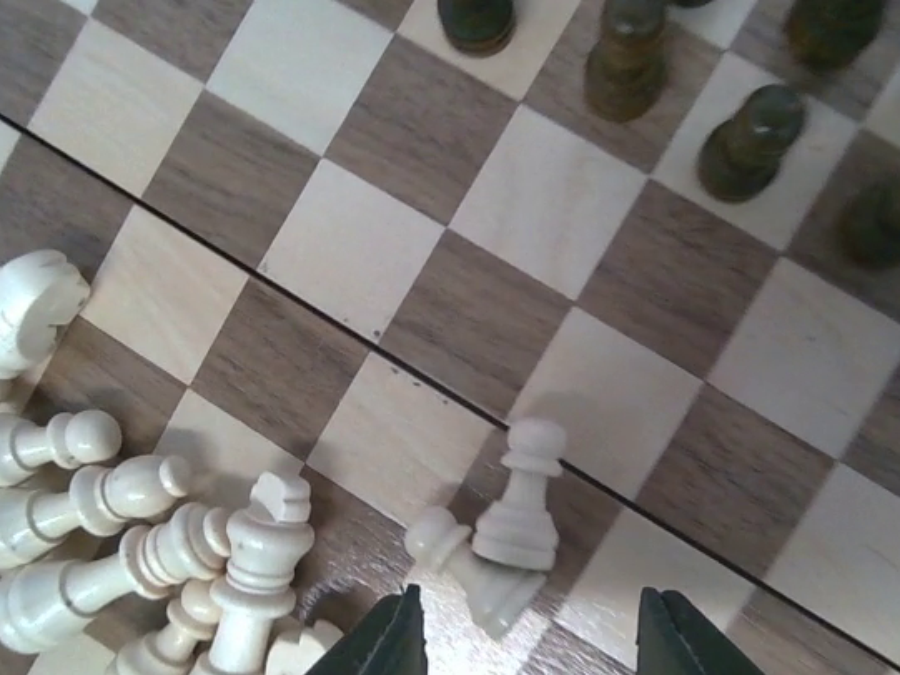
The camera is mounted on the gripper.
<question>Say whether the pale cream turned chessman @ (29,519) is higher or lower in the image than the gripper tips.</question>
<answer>Higher</answer>
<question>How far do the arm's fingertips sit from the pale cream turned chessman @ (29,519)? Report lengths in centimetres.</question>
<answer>Approximately 10.5 cm</answer>
